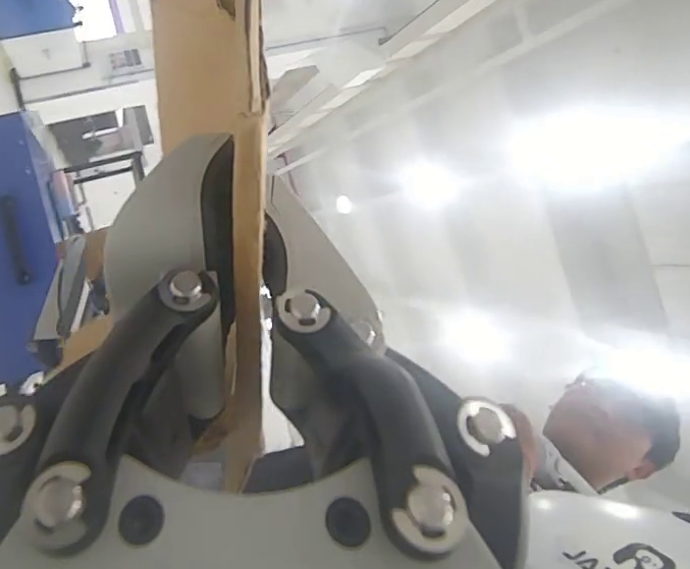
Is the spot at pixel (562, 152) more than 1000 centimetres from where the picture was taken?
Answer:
nope
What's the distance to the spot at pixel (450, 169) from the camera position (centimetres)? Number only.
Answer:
574.1
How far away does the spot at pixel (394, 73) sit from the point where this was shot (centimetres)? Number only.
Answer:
596.2
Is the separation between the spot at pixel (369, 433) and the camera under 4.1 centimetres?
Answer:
nope
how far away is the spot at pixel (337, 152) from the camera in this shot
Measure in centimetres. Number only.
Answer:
708.4
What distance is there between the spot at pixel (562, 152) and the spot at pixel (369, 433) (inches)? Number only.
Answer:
218.8
